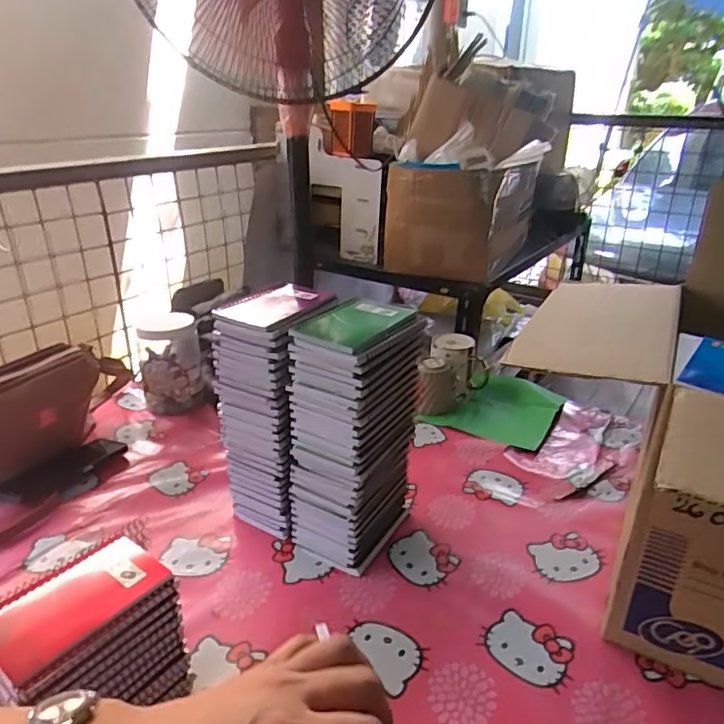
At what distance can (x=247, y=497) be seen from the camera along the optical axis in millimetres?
724

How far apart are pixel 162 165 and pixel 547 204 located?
96.0 centimetres

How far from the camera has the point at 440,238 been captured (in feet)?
3.525

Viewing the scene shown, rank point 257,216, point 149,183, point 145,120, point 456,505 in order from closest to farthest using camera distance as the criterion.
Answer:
point 456,505 → point 149,183 → point 257,216 → point 145,120

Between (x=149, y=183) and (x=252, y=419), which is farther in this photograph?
(x=149, y=183)

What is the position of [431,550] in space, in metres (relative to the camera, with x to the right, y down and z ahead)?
(0.084, 0.227, 0.684)

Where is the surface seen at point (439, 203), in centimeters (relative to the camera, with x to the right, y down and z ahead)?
(14.3, -29.3, 105.1)

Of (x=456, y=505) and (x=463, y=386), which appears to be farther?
(x=463, y=386)

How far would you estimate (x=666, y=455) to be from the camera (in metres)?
0.370

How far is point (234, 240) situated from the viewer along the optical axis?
4.091 ft

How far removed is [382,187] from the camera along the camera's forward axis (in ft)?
3.783

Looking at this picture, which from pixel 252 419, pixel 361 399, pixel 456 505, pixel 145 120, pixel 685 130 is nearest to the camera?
pixel 361 399

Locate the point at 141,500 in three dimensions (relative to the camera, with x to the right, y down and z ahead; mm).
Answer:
(-298, 187, 769)

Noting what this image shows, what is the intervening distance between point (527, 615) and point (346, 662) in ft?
1.235

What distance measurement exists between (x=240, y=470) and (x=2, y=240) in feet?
1.745

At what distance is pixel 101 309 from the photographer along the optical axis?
3.405 ft

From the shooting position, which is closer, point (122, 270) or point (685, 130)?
point (122, 270)

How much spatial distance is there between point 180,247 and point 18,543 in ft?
2.075

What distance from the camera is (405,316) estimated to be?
0.621 m

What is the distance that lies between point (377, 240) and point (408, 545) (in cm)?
70.6

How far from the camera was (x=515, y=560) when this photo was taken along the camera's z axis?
667 millimetres

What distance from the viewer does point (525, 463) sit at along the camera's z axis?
2.745 ft

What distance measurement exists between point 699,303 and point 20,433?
89.8 cm
